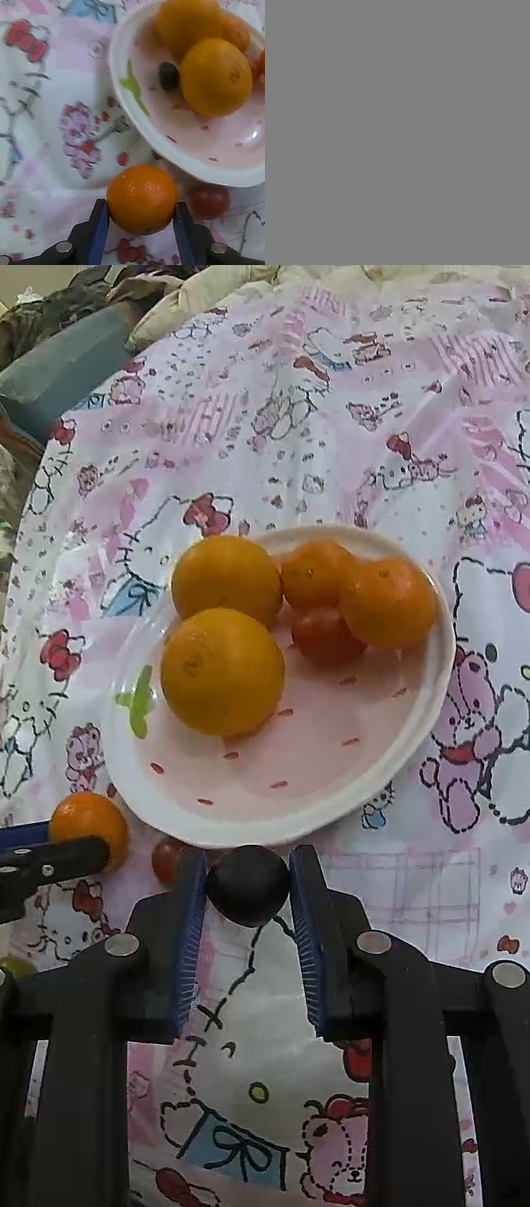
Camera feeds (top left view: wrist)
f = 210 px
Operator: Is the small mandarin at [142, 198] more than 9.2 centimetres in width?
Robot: no
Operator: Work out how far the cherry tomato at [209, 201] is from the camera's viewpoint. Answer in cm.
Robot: That's 14.7 centimetres.
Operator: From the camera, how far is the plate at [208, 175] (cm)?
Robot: Around 14.2 centimetres.
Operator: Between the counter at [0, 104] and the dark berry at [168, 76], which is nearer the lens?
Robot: Going with the counter.
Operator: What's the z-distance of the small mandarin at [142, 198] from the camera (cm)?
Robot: About 10.8 centimetres from the camera.
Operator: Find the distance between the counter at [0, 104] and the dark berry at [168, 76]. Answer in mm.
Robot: Best guess: 131 millimetres.
